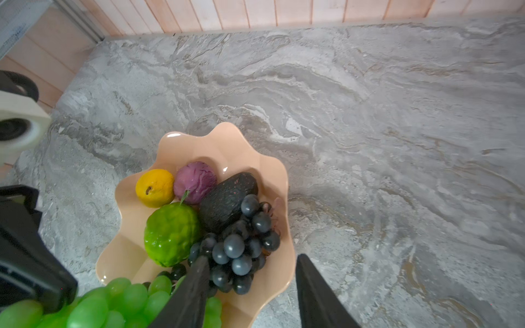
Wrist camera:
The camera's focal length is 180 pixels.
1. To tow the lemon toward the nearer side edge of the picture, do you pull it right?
no
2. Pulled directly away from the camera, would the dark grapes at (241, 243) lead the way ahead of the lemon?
no
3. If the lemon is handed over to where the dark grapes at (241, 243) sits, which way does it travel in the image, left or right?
right
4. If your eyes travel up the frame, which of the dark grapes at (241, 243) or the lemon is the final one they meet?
the lemon
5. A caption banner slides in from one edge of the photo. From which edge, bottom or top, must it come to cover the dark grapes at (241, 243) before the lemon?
bottom
